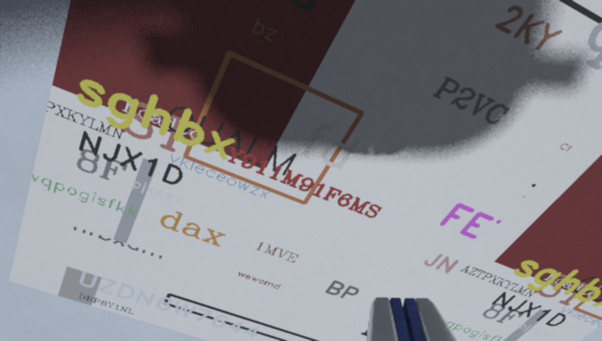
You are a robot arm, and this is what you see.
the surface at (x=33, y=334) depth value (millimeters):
203
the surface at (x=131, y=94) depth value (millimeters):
140
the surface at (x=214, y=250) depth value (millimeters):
175
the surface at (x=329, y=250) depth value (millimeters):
174
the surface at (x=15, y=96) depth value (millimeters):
141
